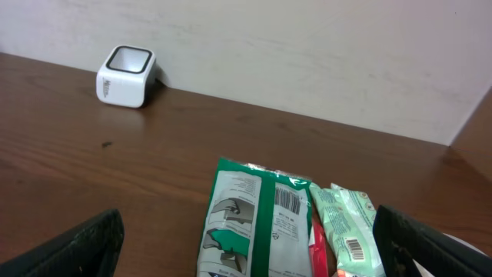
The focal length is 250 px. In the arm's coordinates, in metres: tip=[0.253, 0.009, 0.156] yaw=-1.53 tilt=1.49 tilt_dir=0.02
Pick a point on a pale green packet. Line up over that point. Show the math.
Pale green packet: pixel (344, 226)
Going straight down, the gripper lands: below the picture
Gap right in the picture ≈ 0.150 m
Gap up in the picture ≈ 0.148 m
Picture right, in the arm's axes = (cos(yaw), sin(yaw)) = (cos(-1.53), sin(-1.53)) = (0.041, -0.999)
Picture up, in the arm's axes = (-sin(yaw), cos(yaw)) = (0.999, 0.041)
Move = gap right × picture right + gap up × picture up = 0.150 × (0.041, -0.999) + 0.148 × (0.999, 0.041) = (0.154, -0.144) m
Target = tip + move = (0.253, 0.009) + (0.154, -0.144) = (0.407, -0.135) m
Distance to move = √(0.154² + (-0.144)²) = 0.211 m
Lined up already (within 0.02 m)? 0.211 ≥ 0.02, so no
